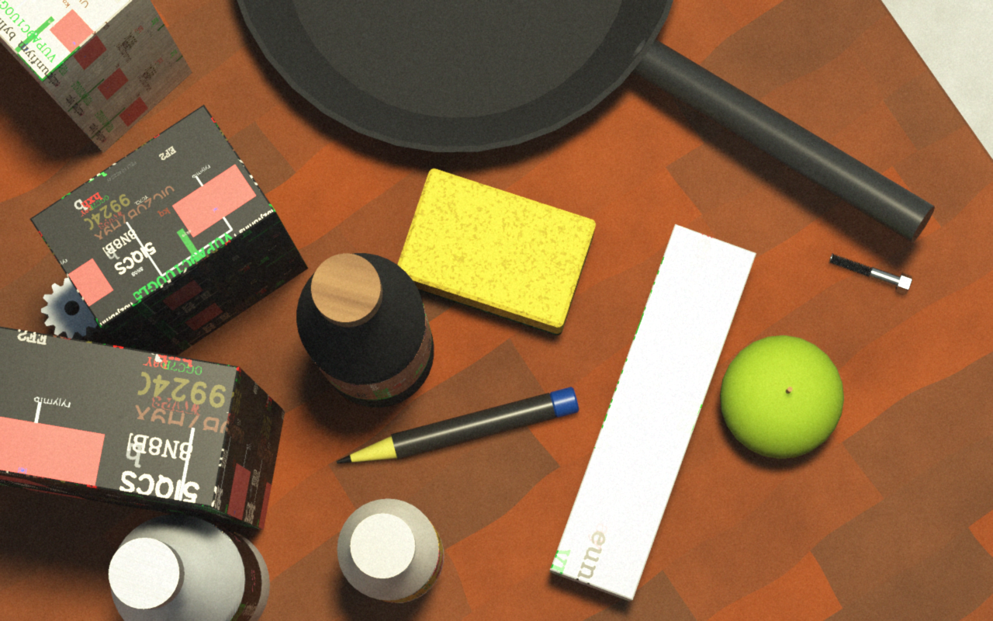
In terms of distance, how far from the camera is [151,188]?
1124mm

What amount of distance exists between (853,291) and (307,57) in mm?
313

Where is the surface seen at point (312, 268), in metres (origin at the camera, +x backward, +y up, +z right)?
(-1.294, 0.022, -0.097)

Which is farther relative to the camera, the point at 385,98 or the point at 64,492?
the point at 385,98

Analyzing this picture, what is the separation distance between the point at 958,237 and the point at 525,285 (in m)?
0.233

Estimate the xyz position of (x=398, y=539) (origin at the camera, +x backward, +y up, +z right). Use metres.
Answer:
(-1.139, -0.107, -0.046)

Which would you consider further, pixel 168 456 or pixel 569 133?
pixel 569 133

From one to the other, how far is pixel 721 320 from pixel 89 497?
33.3cm

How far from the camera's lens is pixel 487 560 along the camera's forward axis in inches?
50.10

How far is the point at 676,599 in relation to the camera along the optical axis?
49.95 inches

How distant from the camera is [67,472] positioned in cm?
106.9

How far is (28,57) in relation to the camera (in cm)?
113.7

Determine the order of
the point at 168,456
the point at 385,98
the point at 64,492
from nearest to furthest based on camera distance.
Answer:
the point at 168,456 < the point at 64,492 < the point at 385,98

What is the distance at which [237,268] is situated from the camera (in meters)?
1.182

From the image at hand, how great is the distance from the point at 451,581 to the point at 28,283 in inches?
10.76

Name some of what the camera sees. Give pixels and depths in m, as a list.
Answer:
- box (171,239): 1.121 m

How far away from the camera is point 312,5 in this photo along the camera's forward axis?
4.294 ft

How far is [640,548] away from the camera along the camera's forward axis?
4.043 ft
